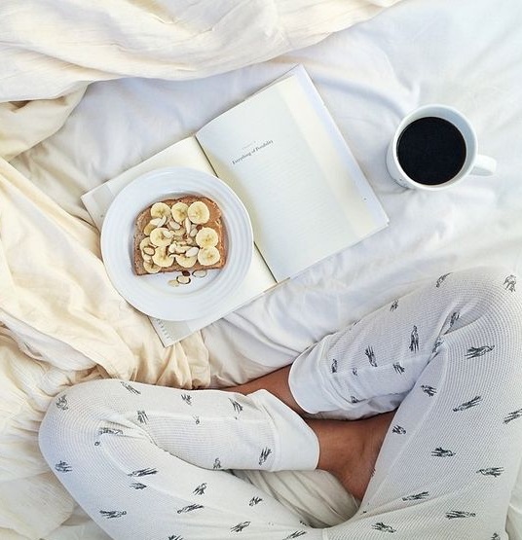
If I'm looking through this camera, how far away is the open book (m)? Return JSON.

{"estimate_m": 1.238}

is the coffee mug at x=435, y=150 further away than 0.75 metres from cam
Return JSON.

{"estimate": true}

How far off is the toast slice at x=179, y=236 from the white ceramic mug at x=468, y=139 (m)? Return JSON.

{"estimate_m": 0.346}

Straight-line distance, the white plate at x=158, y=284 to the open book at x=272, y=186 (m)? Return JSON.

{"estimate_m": 0.180}

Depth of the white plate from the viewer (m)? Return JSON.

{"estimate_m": 1.220}

